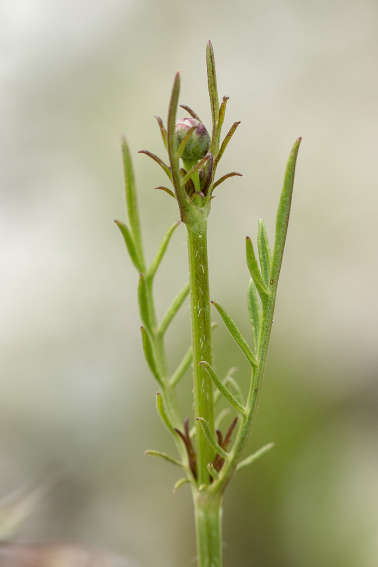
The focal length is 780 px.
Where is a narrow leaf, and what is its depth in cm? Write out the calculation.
Pixel: (284, 213)
Edge pixels: (274, 284), (298, 137)
Size in pixels = √((298 − 274)² + (284 − 137)²) = 149 px
True size ≈ 2.0 cm
Depth = focal length × true size ÷ size in pixels = 780 × 2.0 ÷ 149 = 10.5 cm
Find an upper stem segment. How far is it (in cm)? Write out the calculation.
Pixel: (200, 338)
Edge pixels: (197, 223), (207, 484)
Size in pixels = √((207 − 197)² + (484 − 223)²) = 261 px
True size ≈ 3.6 cm
Depth = focal length × true size ÷ size in pixels = 780 × 3.6 ÷ 261 = 10.8 cm
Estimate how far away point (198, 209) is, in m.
0.10
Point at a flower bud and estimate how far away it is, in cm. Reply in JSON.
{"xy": [194, 139], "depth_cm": 10.1}
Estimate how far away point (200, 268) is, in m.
0.10
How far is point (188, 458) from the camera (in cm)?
11.8
